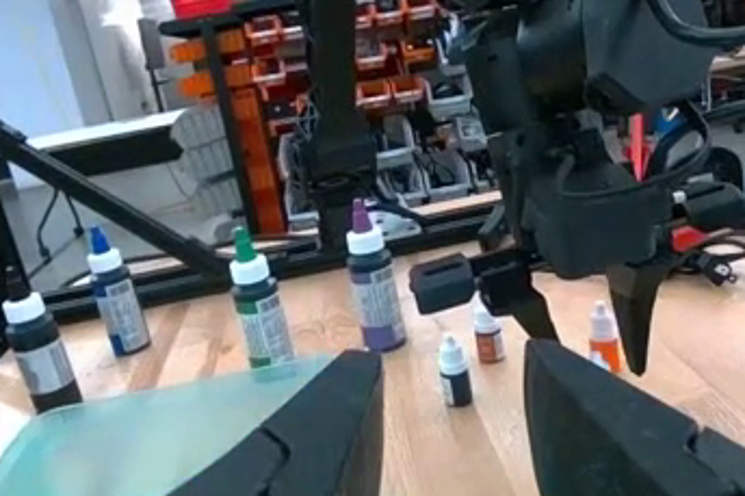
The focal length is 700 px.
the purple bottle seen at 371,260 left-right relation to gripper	Left.
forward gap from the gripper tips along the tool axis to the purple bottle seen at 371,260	401 mm.
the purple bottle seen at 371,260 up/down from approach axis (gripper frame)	Down: 143 mm.
